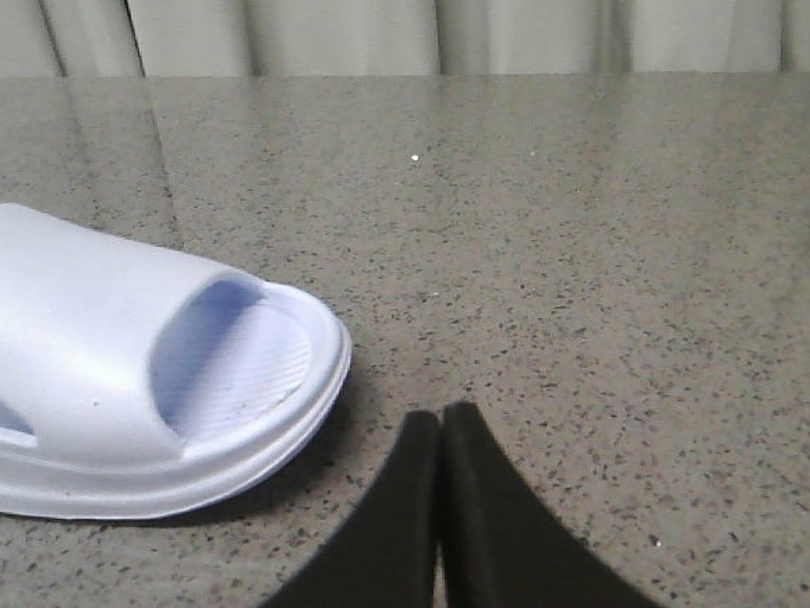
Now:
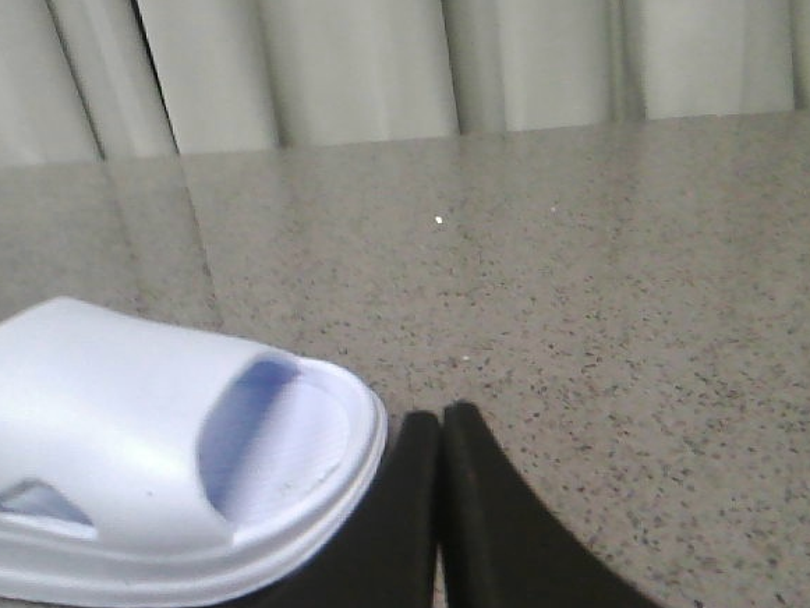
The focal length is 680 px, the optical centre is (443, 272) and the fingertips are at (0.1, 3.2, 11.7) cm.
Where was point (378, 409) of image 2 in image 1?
[343, 337]
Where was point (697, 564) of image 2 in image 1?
[655, 500]
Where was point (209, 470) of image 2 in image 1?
[162, 387]
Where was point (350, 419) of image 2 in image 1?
[313, 344]
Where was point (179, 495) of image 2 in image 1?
[127, 408]
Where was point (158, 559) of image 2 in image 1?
[102, 471]
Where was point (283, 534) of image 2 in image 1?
[237, 452]
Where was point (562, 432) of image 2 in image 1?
[528, 370]
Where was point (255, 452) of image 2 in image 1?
[212, 371]
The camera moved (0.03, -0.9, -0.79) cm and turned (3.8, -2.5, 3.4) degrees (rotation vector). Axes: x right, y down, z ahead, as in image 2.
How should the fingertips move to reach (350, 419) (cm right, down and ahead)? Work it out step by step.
In image 1: (313, 344)
Lens distortion: small
With the camera's turn undone = (313, 344) rotated by (-3.8, 2.5, -3.4) degrees = (348, 396)
Shift in y = 396 − 419 = -23 px
Pixels from centre = 396 − 272 = 124 px
Depth = (focal length × move down − pixels from centre × move ahead) / shift = (680 × (-0.9) − 124 × (-0.79)) / (-23) = (-612 − (-97.96)) / (-23) = -514.04 / (-23) = 22.3 cm
Right of the camera = (x − centre x) × depth / focal length = (350 − 443) × 22.3 / 680 = -3.0 cm
Down from the camera = (y − centre y) × depth / focal length = (419 − 272) × 22.3 / 680 = 4.8 cm
From the fingertips = (right, down, depth) − fingertips = (-3.0, 4.8, 22.3) − (0.1, 3.2, 11.7) = (-3.1, 1.6, 10.6) cm
Would closing now pinch that exact spot? no
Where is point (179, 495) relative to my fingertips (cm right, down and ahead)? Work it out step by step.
In image 1: (127, 408)
Lens distortion: small
With the camera's turn undone = (127, 408) rotated by (-3.8, 2.5, -3.4) degrees = (167, 470)
Shift in y = 470 − 495 = -25 px
Pixels from centre = 470 − 272 = 198 px
Depth = (focal length × move down − pixels from centre × move ahead) / shift = (680 × (-0.9) − 198 × (-0.79)) / (-25) = (-612 − (-156.42)) / (-25) = -455.58 / (-25) = 18.2 cm
Right of the camera = (x − centre x) × depth / focal length = (179 − 443) × 18.2 / 680 = -7.1 cm
Down from the camera = (y − centre y) × depth / focal length = (495 − 272) × 18.2 / 680 = 6.0 cm
From the fingertips = (right, down, depth) − fingertips = (-7.1, 6.0, 18.2) − (0.1, 3.2, 11.7) = (-7.2, 2.8, 6.5) cm
Would closing now pinch that exact spot? no
